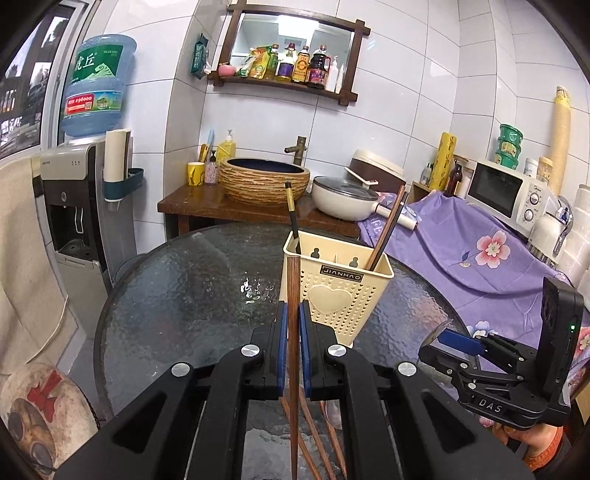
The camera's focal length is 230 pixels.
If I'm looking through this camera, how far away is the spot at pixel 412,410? 4.5 cm
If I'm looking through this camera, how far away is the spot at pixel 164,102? 60.5 cm
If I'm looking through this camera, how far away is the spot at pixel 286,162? 114.9 cm
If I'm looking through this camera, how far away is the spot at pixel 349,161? 116.7 cm
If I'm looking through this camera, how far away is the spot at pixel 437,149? 114.1 cm
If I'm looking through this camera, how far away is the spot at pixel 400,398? 5.4 cm
